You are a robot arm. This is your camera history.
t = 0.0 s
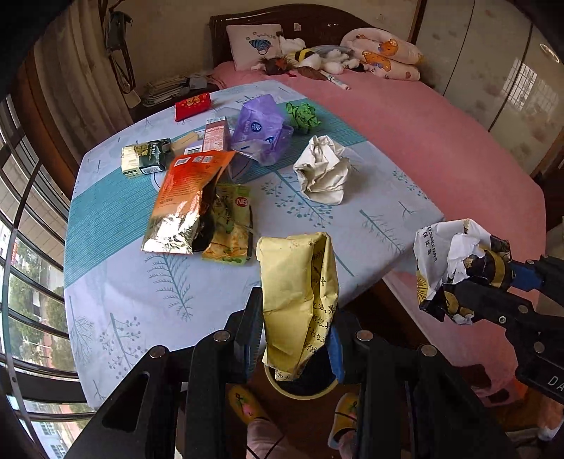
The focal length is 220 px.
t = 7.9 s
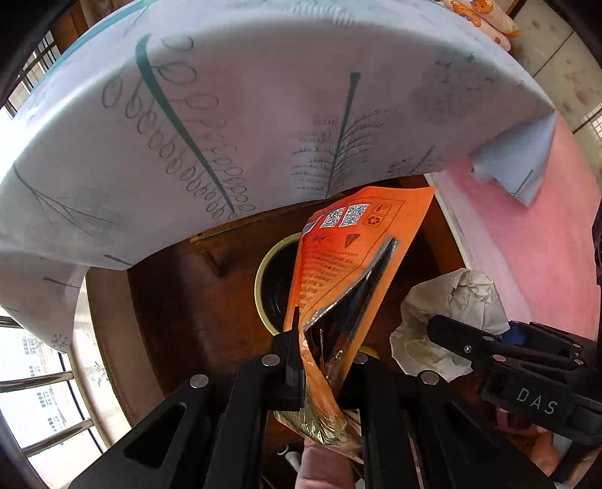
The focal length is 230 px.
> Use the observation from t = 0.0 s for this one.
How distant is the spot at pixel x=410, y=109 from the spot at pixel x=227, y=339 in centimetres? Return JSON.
{"value_cm": 128.3}
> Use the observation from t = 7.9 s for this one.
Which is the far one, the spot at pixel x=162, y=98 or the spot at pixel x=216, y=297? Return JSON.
{"value": "spot at pixel x=216, y=297"}
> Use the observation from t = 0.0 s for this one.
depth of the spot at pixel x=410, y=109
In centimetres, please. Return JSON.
{"value_cm": 87.7}
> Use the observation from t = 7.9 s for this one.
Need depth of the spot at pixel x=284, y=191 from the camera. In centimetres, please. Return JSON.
{"value_cm": 17.7}
